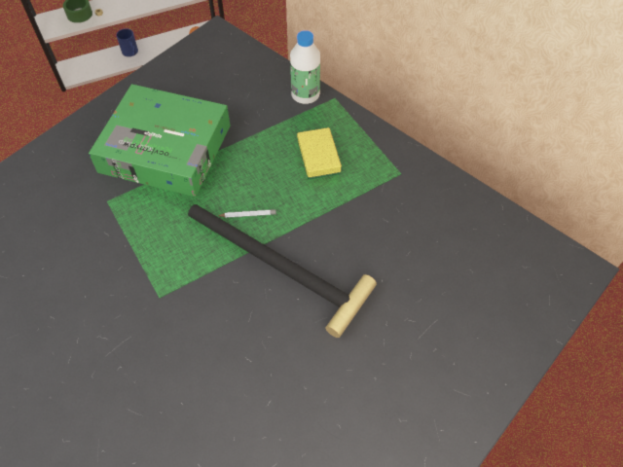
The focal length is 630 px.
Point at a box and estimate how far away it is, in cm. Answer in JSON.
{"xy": [161, 139], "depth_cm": 112.7}
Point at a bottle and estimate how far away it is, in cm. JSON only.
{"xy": [305, 69], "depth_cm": 118.0}
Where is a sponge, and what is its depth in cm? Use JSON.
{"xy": [318, 154], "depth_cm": 115.2}
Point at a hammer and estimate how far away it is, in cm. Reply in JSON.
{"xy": [293, 270], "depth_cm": 102.2}
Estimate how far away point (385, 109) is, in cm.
159.3
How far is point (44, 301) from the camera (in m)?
1.020
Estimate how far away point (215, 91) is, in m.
1.272
